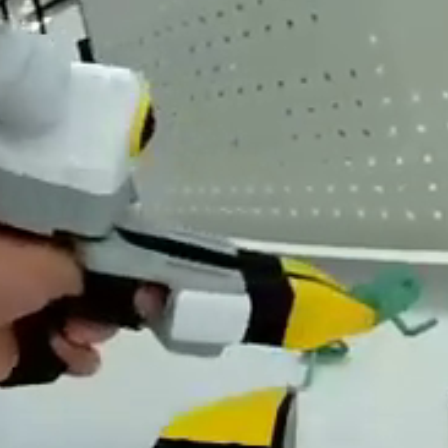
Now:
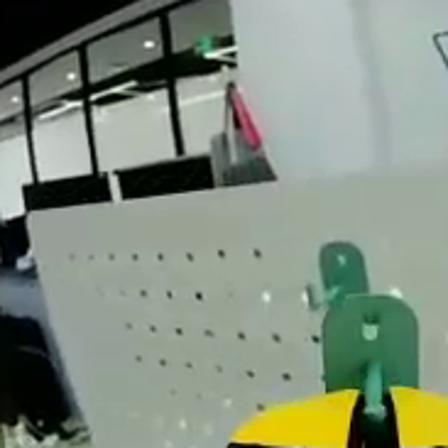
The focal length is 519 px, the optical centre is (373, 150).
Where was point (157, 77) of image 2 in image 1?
out of view
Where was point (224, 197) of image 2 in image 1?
out of view
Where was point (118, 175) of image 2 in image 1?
hidden
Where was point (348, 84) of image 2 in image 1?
out of view
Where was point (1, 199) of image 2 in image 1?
hidden
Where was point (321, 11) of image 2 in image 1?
out of view
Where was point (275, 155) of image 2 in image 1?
out of view
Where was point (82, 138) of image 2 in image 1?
out of view
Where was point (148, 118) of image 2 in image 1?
out of view
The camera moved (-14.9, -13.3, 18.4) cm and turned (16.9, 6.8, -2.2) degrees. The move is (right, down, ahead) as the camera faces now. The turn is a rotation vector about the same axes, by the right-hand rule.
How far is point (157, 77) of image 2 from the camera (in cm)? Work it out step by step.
Match in image 1: out of view, so can't triangulate
Depth by eye ≈ 385.5 cm
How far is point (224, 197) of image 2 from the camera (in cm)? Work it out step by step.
Match in image 1: out of view, so can't triangulate
Depth by eye ≈ 28.4 cm
